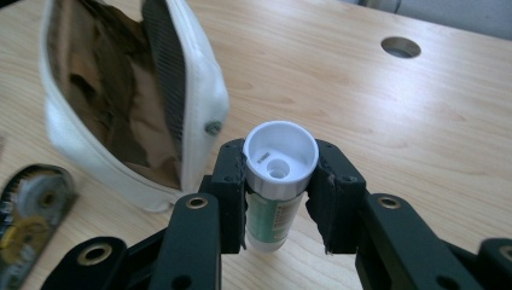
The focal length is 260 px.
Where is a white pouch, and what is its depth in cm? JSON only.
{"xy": [138, 102], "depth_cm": 27.3}
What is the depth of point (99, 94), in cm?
17.9
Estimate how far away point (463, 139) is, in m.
0.248
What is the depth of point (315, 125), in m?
0.259
